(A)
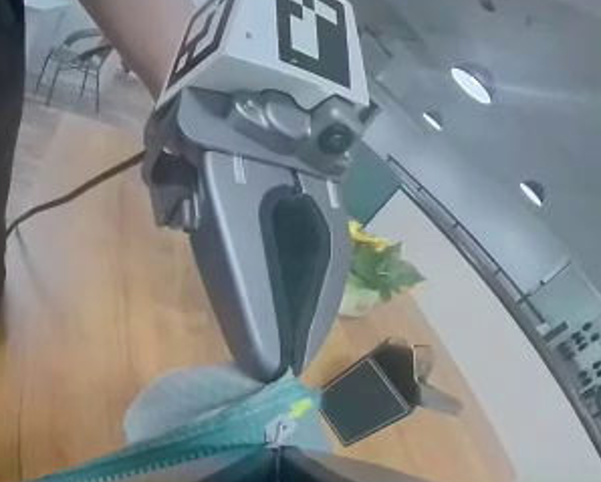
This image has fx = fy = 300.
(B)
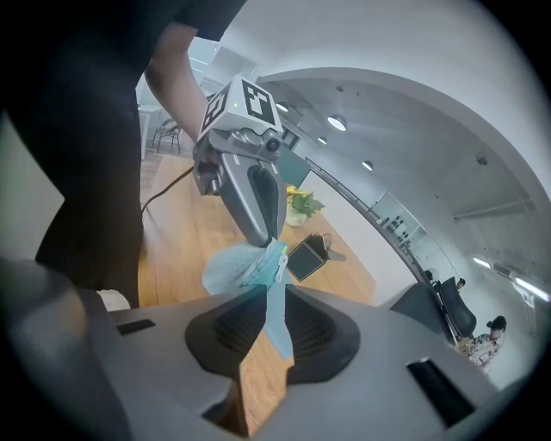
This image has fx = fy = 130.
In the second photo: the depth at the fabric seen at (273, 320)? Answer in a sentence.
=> The depth is 10.0in.
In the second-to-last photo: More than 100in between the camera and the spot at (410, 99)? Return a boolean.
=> true
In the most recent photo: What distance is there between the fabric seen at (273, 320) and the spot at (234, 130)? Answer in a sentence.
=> I get 13.9in.
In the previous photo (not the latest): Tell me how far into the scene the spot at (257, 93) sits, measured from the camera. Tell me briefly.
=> Estimated at 5.4in.
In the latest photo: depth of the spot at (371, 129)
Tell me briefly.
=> Depth: 112.9in.
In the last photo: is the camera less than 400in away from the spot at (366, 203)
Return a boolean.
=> true
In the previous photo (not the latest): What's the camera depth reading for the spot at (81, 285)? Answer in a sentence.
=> The camera is 12.2in from the spot at (81, 285).
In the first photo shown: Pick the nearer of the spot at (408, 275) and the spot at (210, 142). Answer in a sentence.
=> The spot at (210, 142) is the nearer one.
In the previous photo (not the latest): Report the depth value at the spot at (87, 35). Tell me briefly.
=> Close to 81.8in.
